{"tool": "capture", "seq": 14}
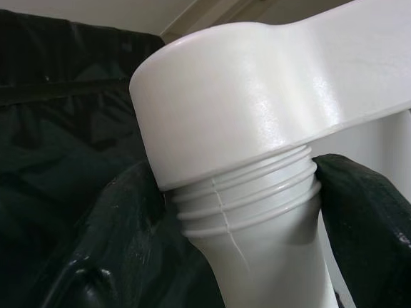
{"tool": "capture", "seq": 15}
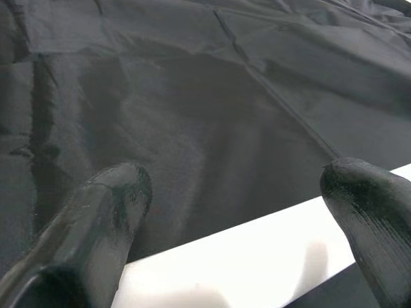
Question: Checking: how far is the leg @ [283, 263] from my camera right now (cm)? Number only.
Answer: 10.8

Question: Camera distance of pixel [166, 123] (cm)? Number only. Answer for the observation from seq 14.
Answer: 7.6

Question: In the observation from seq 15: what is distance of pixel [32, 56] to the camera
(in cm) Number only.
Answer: 25.4

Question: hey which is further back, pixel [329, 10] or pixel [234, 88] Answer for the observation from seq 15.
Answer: pixel [329, 10]

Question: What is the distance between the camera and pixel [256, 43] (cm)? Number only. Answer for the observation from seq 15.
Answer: 34.6

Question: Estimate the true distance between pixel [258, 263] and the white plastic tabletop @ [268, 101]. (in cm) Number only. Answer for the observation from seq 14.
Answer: 4.3

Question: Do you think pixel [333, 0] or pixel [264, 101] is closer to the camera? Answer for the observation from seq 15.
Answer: pixel [264, 101]

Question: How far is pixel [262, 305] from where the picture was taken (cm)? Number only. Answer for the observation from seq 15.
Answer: 9.8

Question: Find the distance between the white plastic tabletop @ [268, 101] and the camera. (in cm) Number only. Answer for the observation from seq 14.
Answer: 7.3

